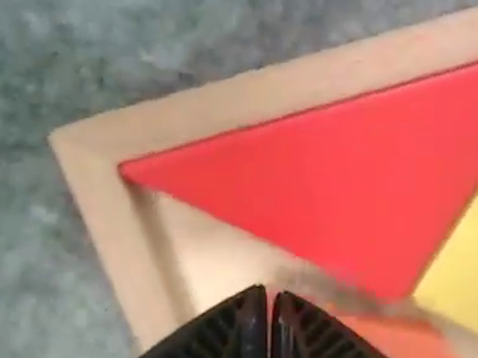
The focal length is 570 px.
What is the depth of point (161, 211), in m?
0.13
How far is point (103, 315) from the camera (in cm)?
13.8
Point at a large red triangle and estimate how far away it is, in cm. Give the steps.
Pixel: (359, 184)
Edge pixels: (344, 102), (398, 297)
Apparent span = √((398 - 344)² + (297 - 102)²) = 202 px
True span ≈ 4.7 cm
Depth = focal length × true span / apparent span = 570 × 4.7 / 202 = 13.3 cm
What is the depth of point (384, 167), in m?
0.12
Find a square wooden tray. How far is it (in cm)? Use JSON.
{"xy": [174, 260], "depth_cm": 13.1}
